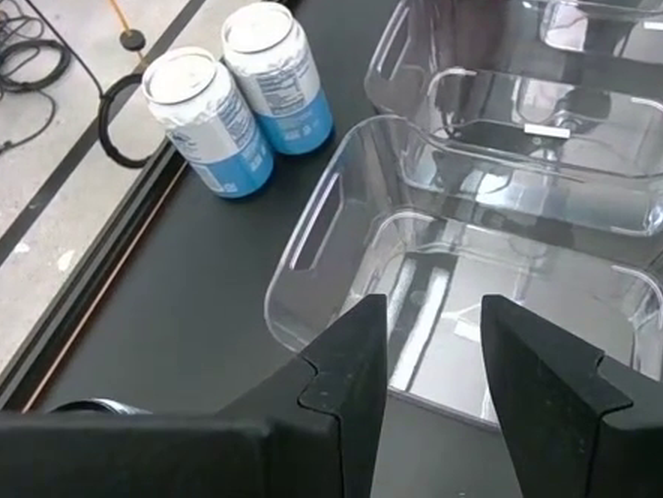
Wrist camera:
Should the robot shift its gripper right or left to close the space between the gripper and the light blue can at 267,56?
left
For the gripper to reach the light blue can at 267,56, is the correct image-space direction down or up?
up
